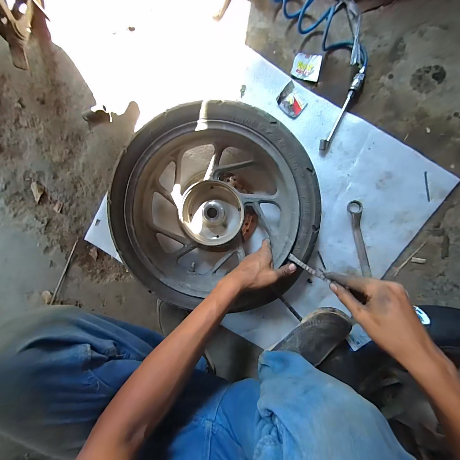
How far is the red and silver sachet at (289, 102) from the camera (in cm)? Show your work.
Edge pixels: (281, 90), (302, 111)
True size ≈ 7.2 cm
Size in pixels = √((302 - 281)² + (111 - 90)²) = 30 px
Focal length ≈ 210 px
Depth = focal length · true size / size in pixels = 210 · 7.2 / 30 = 50.4 cm
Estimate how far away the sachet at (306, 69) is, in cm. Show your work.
Edge pixels: (292, 64), (320, 69)
True size ≈ 6.8 cm
Size in pixels = √((320 - 292)² + (69 - 64)²) = 28 px
Depth = focal length · true size / size in pixels = 210 · 6.8 / 28 = 51.0 cm
